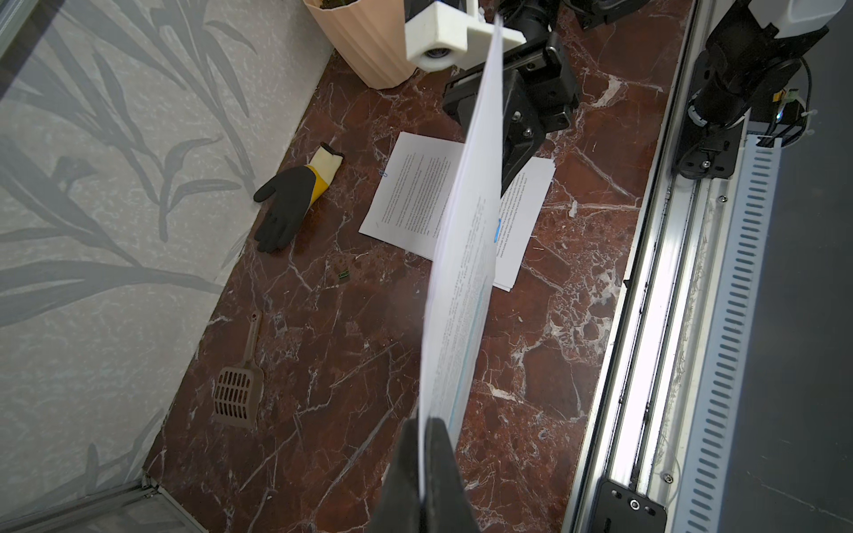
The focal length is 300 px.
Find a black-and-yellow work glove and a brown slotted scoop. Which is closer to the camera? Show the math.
Black-and-yellow work glove: pixel (297, 185), depth ≈ 61.0 cm
Brown slotted scoop: pixel (238, 389), depth ≈ 53.9 cm
Compare the depths: 53.9 < 61.0
Answer: brown slotted scoop
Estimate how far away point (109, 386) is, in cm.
51.9
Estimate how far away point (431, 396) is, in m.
0.083
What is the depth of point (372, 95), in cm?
65.7
